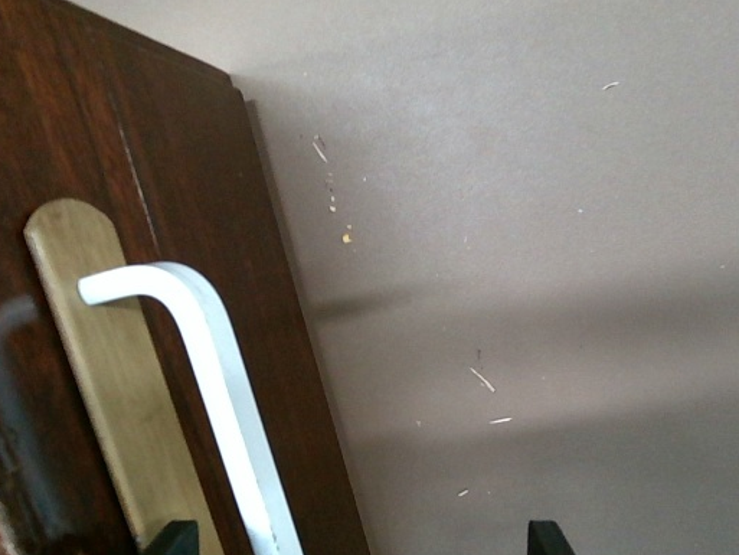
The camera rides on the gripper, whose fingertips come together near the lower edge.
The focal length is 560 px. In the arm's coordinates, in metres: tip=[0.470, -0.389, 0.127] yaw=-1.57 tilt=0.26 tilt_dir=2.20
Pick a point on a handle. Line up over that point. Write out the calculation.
Handle: pixel (244, 449)
Spot straight below the gripper: (433, 382)
Offset right in the image ≈ -0.026 m
Offset up in the image ≈ 0.035 m (measured in the arm's xy plane; from this camera angle, the point appears below the landing spot)
Image right, in the arm's axes = (cos(yaw), sin(yaw)) = (cos(-1.57), sin(-1.57)) = (0.001, -1.000)
Image up, in the arm's axes = (-sin(yaw), cos(yaw)) = (1.000, 0.001)
Move = offset right × image right + offset up × image up = -0.026 × (0.001, -1.000) + 0.035 × (1.000, 0.001) = (0.035, 0.026) m
Target = tip + move = (0.470, -0.389) + (0.035, 0.026) = (0.505, -0.363) m
Length of the move = √(0.035² + 0.026²) = 0.044 m
Lined up to begin with (within 0.02 m)? 0.044 ≥ 0.02, so no
